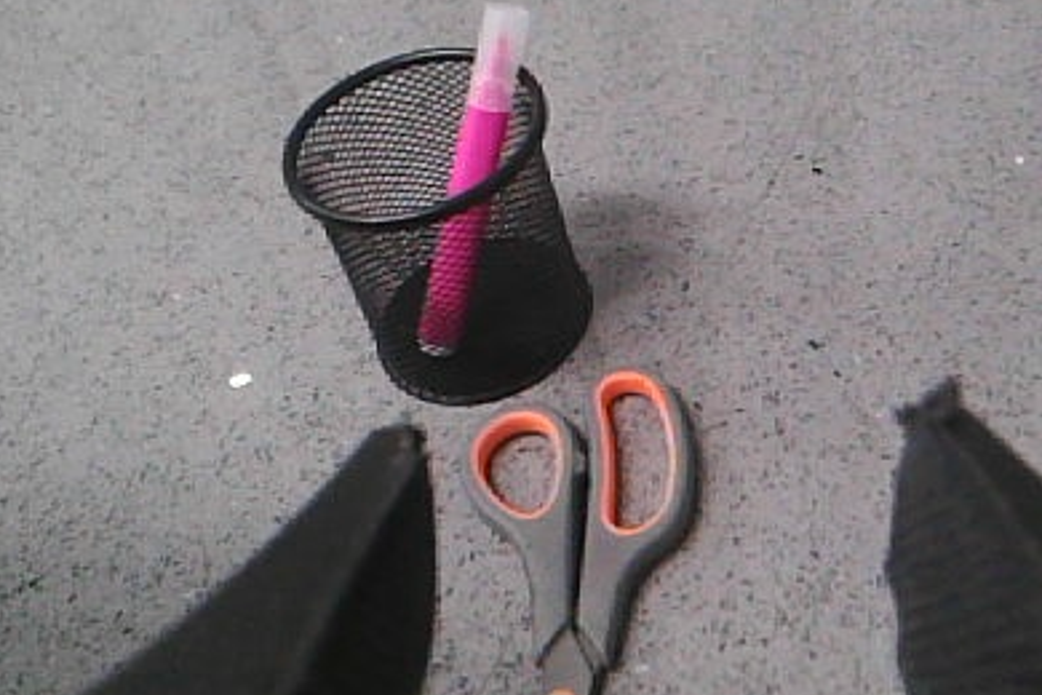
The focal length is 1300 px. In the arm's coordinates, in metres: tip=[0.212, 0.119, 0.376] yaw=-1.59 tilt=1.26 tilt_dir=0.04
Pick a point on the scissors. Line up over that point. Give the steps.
Scissors: pixel (586, 562)
Where the gripper would land: below the image
Gap right in the image ≈ -0.071 m
Gap up in the image ≈ 0.166 m
Image right, in the arm's axes = (cos(yaw), sin(yaw)) = (cos(-1.59), sin(-1.59)) = (-0.019, -1.000)
Image up, in the arm's axes = (-sin(yaw), cos(yaw)) = (1.000, -0.019)
Move = gap right · image right + gap up · image up = -0.071 · (-0.019, -1.000) + 0.166 · (1.000, -0.019) = (0.167, 0.068) m
Goal = tip + move = (0.212, 0.119) + (0.167, 0.068) = (0.379, 0.187) m
Length of the move = √(0.167² + 0.068²) = 0.180 m
Lined up before the move (within 0.02 m)? 0.180 ≥ 0.02, so no
